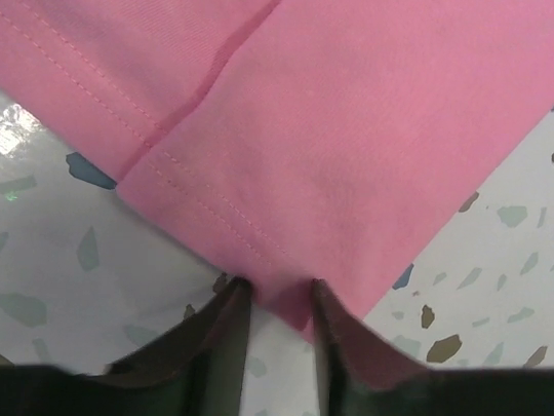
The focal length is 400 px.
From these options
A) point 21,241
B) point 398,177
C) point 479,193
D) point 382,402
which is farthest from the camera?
point 479,193

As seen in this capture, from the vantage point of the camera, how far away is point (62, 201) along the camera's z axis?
0.411ft

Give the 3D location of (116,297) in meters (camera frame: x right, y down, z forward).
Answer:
(-0.055, 0.031, 0.139)

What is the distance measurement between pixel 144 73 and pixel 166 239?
0.053 m

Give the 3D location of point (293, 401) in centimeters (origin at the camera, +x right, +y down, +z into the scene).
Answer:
(0.8, 8.7, 17.7)

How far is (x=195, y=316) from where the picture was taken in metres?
0.103

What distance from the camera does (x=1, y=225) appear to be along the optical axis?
0.402ft

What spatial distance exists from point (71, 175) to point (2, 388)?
102mm

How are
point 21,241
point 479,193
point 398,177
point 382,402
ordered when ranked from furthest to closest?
point 479,193
point 398,177
point 21,241
point 382,402

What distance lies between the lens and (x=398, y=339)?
0.184m

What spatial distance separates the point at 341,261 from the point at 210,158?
0.062 m

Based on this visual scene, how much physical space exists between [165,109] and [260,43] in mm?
36

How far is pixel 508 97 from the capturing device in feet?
0.519

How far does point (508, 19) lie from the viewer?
14.7cm

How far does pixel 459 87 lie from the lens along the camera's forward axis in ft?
0.491

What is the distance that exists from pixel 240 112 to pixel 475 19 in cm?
9.4

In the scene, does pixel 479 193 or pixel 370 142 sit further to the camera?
pixel 479 193

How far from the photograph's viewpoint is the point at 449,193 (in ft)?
0.521

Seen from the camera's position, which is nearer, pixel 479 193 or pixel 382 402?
pixel 382 402

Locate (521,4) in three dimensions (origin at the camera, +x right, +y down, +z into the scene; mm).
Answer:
(92, -77, 146)

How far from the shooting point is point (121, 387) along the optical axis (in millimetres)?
43

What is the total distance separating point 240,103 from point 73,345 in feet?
0.328

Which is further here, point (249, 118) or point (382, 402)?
point (249, 118)
